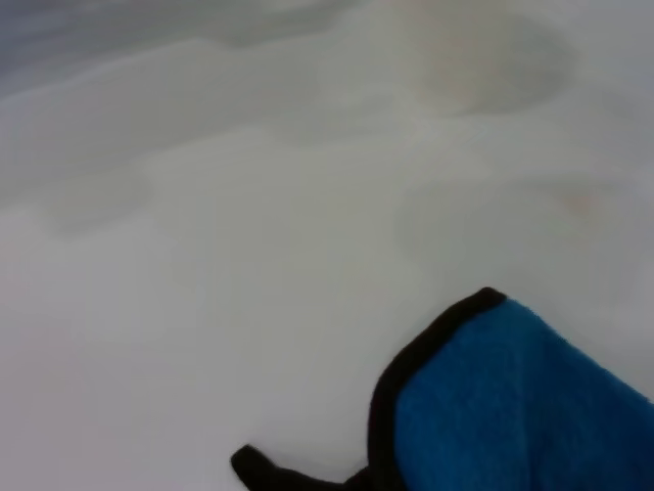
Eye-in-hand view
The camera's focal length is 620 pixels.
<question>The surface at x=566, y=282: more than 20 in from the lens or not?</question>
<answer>No</answer>
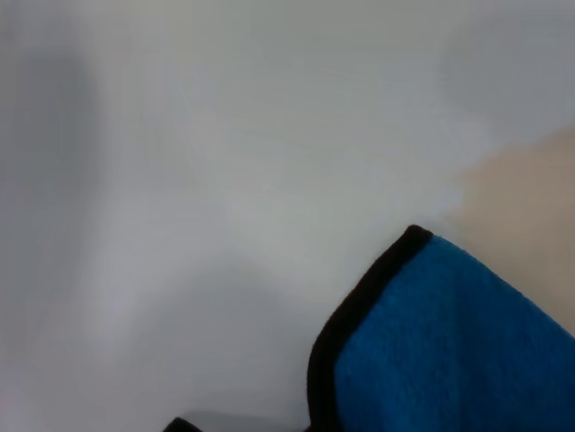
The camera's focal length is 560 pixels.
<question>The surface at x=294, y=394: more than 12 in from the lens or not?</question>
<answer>No</answer>
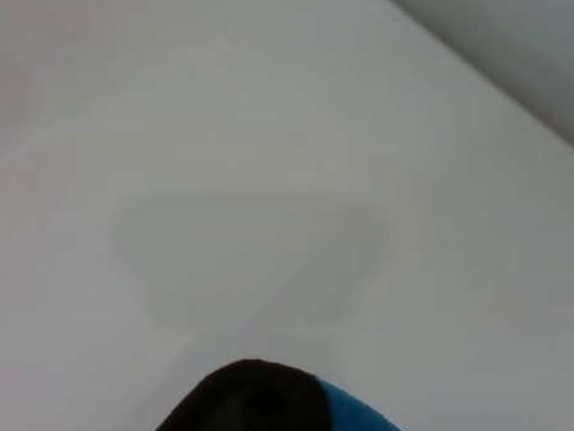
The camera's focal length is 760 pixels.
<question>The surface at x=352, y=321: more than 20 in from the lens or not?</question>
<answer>No</answer>
